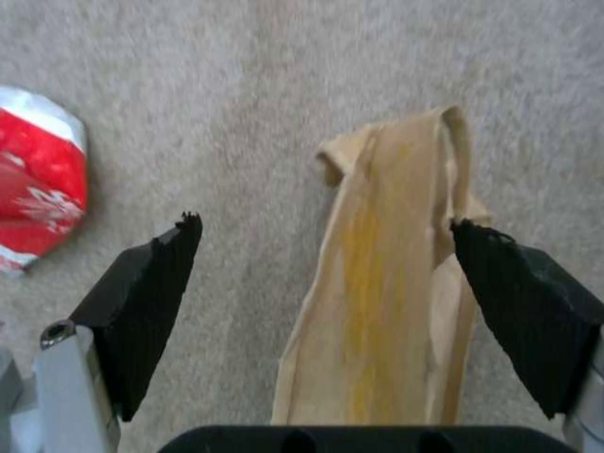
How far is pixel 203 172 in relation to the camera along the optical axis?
179mm

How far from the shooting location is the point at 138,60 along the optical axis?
196 millimetres

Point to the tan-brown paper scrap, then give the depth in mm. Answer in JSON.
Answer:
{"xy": [384, 284], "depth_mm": 111}

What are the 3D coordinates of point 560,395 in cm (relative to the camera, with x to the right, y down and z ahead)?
(6.4, 3.1, 7.6)

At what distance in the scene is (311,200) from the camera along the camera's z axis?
0.172 metres

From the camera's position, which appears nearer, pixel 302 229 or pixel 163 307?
pixel 163 307

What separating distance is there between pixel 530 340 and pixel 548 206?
10.9 cm

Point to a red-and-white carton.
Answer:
(38,182)

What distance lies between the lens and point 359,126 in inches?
6.99

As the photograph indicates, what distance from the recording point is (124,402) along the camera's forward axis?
0.072 meters

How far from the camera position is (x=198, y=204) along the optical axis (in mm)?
176

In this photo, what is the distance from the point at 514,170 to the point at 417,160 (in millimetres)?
96

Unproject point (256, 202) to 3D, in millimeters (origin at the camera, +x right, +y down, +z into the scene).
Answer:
(-26, -11, 173)

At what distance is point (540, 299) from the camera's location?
3.17 inches

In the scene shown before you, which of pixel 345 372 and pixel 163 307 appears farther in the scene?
pixel 345 372

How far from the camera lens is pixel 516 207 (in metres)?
0.163

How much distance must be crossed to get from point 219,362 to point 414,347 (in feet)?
0.330

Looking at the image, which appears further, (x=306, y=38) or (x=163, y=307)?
(x=306, y=38)

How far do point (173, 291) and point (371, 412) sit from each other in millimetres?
75
